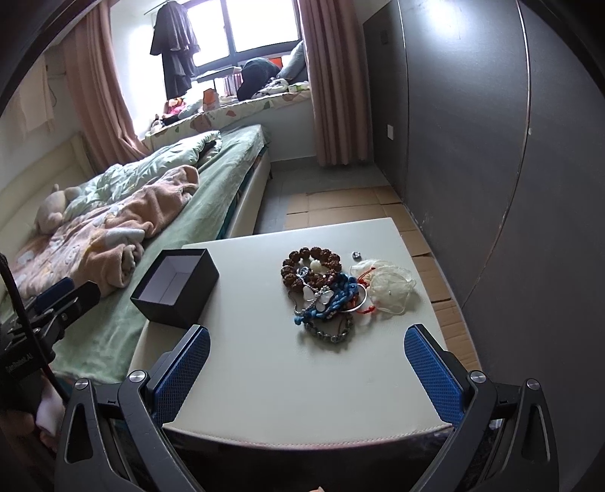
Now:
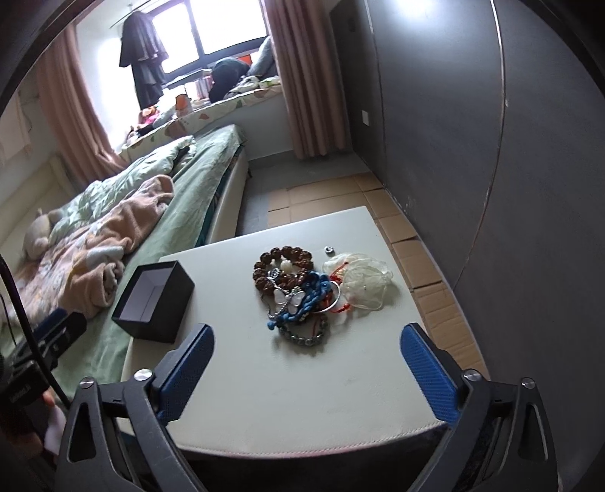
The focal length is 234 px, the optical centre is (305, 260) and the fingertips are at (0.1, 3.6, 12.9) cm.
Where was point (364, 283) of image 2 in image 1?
[389, 289]
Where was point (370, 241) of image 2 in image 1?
[395, 250]
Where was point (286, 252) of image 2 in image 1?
[315, 252]
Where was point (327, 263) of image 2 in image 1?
[355, 266]
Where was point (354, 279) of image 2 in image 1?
[380, 283]
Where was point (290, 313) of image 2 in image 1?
[318, 310]
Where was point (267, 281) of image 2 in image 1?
[296, 278]
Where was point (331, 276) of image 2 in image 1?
[358, 279]
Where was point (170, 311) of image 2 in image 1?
[193, 298]
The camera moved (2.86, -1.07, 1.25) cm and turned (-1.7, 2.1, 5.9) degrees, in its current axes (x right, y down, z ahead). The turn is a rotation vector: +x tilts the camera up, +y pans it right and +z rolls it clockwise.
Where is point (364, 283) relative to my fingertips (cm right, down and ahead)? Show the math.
Match in image 1: (389, 289)
Lens distortion: too large to triangulate
Estimated depth ≈ 27.5 cm
Right of the camera ≈ 7.1 cm
Down from the camera ≈ 2.8 cm
From the fingertips = (right, down, depth) − fingertips = (7.1, 2.8, 27.5) − (0.1, 3.6, 12.9) = (7.0, -0.8, 14.6) cm
Is that point where the fingertips would close? no
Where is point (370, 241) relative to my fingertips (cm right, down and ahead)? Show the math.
Match in image 1: (395, 250)
Lens distortion: too large to triangulate
Estimated depth ≈ 33.9 cm
Right of the camera ≈ 9.7 cm
Down from the camera ≈ -2.8 cm
From the fingertips = (right, down, depth) − fingertips = (9.7, -2.8, 33.9) − (0.1, 3.6, 12.9) = (9.6, -6.4, 21.0) cm
Is that point where the fingertips would close? no
